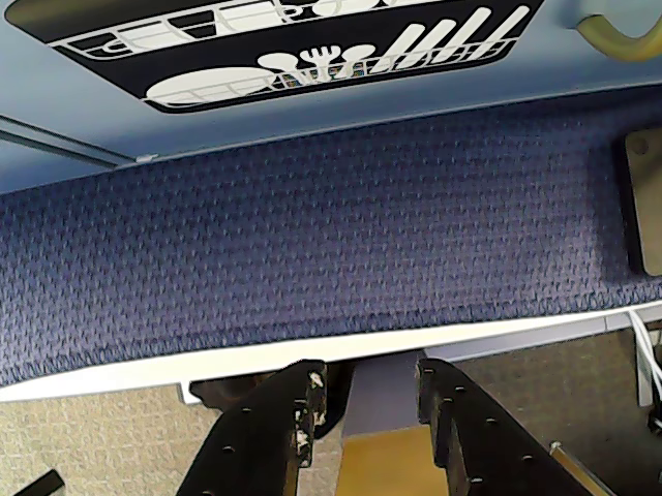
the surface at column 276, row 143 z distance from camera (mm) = 286
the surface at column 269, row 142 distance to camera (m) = 0.286
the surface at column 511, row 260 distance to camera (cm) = 29.1
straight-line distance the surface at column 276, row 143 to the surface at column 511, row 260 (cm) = 11.2
